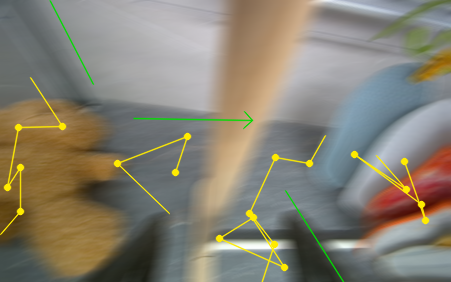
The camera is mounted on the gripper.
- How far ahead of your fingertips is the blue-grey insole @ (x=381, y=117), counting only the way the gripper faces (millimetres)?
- 160mm
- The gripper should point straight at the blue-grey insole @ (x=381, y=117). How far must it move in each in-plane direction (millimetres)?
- Right: 236mm and up: 3mm
